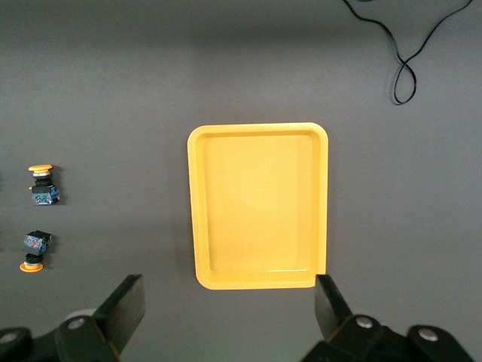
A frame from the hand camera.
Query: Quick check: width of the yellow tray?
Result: 26.5 centimeters
